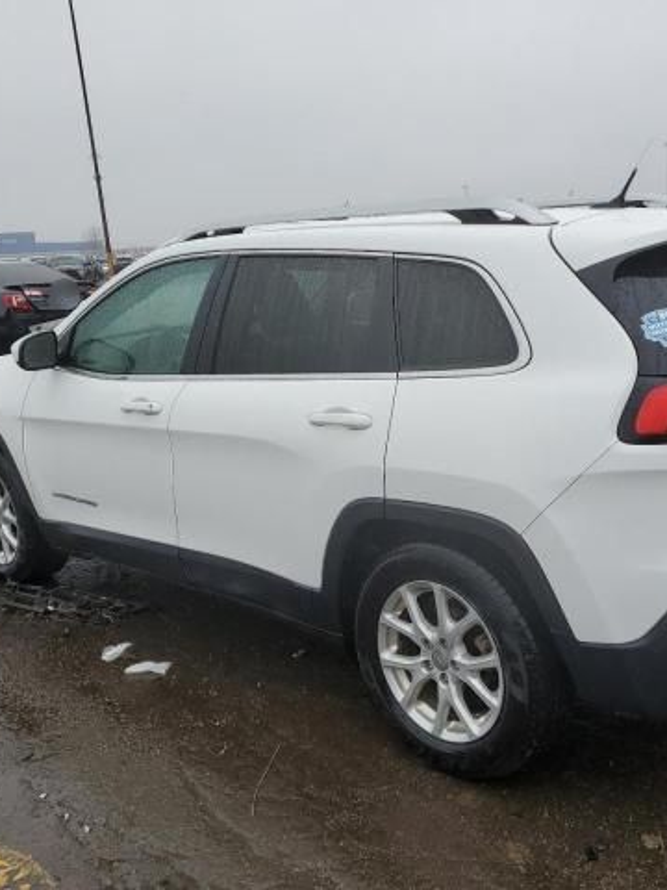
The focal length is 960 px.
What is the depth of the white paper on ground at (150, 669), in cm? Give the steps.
Edge pixels: (125, 667), (169, 668)
Actual size ~ 18.4 cm
Size in pixels = sqrt((169 - 125)**2 + (668 - 667)**2) = 44 px
Distance = focal length * actual size / size in pixels = 960 * 18.4 / 44 = 401.5 cm
